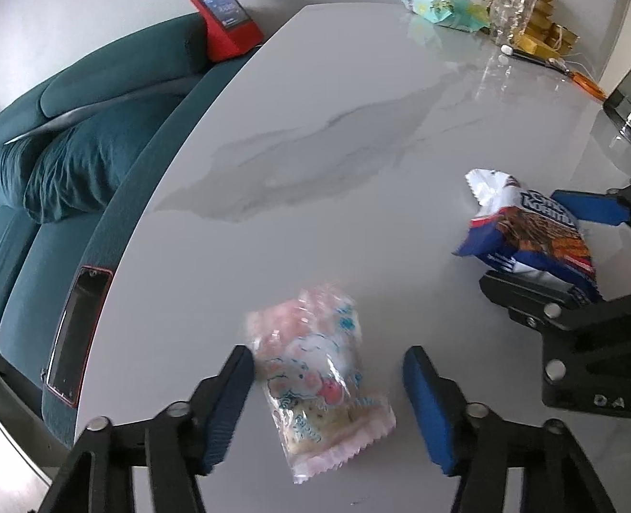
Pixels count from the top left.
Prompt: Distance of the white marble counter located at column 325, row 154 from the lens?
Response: Roughly 18.4 cm

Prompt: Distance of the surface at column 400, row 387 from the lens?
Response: Roughly 11.2 cm

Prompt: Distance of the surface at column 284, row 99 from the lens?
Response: Roughly 22.5 cm

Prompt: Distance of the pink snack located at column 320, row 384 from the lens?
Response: Roughly 9.8 cm

